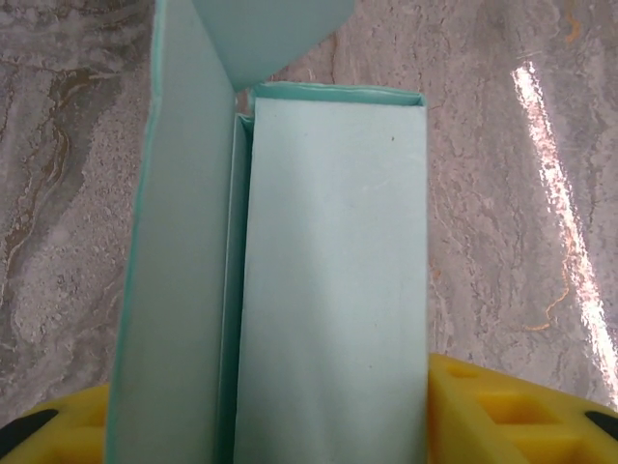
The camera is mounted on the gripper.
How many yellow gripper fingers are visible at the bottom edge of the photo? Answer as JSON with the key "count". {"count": 2}
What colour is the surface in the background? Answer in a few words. Mottled grey with brownish veins
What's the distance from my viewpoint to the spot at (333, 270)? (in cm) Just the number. 7.9
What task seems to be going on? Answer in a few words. Handling or closing a box
